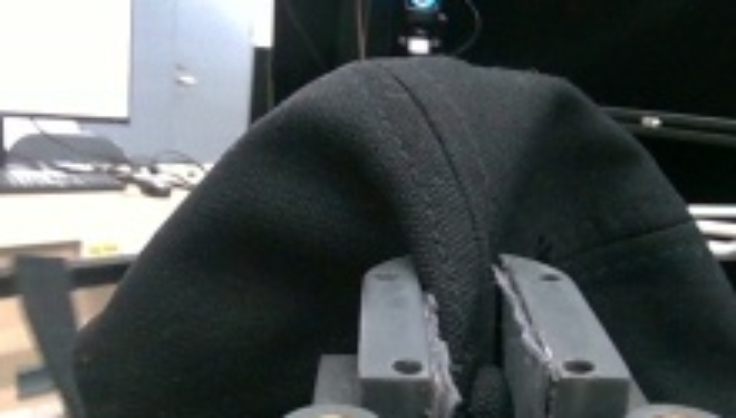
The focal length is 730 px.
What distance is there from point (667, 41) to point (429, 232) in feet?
3.82

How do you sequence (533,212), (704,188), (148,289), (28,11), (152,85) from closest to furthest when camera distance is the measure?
(148,289) < (533,212) < (704,188) < (28,11) < (152,85)

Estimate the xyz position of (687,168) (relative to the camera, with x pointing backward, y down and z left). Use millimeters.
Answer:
(-1137, -62, -503)

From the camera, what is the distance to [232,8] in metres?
4.58

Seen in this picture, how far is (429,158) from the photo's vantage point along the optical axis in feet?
0.39

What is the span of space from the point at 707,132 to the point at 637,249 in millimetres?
1059

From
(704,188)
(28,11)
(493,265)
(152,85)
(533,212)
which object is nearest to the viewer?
(493,265)

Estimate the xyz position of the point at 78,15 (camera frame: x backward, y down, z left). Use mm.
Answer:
(-1752, -447, 672)

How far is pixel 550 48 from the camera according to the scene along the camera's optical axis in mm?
1272

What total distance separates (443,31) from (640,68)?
381 mm

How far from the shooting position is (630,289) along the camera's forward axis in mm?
167

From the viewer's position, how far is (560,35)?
125.9cm

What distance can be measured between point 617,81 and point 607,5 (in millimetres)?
125

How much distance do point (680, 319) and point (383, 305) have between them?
95 millimetres

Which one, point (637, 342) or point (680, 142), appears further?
point (680, 142)

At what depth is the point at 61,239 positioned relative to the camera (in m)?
1.31

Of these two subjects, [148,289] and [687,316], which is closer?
[148,289]

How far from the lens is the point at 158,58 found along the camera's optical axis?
4.39 m

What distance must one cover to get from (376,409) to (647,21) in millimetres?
1214

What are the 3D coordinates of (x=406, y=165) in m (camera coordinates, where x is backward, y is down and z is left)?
(-0.118, -0.007, -0.006)

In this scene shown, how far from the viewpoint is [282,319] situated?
0.458ft

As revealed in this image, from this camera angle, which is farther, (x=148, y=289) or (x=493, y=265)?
(x=148, y=289)

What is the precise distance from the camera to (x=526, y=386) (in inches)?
3.48
